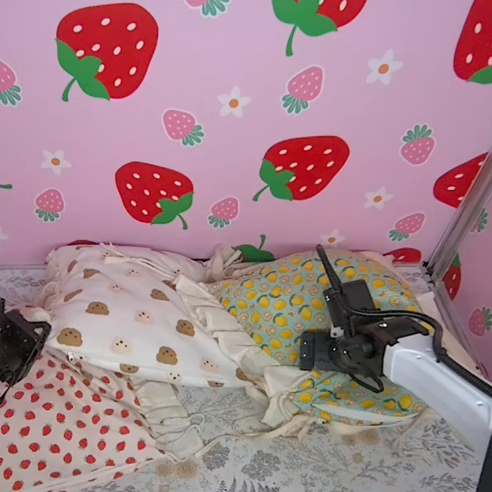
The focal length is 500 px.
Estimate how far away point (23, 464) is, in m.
0.877
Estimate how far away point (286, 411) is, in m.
0.898
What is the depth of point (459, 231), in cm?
115.4
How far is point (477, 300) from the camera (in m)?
1.094
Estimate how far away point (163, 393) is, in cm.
100.4
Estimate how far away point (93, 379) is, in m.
0.954
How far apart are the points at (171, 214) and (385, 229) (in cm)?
52.4
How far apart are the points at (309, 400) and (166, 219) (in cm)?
55.9
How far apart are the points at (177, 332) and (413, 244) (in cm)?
70.2
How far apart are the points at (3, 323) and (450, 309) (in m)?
1.059
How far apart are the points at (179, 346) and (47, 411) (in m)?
0.266
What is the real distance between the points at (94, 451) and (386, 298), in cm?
57.4
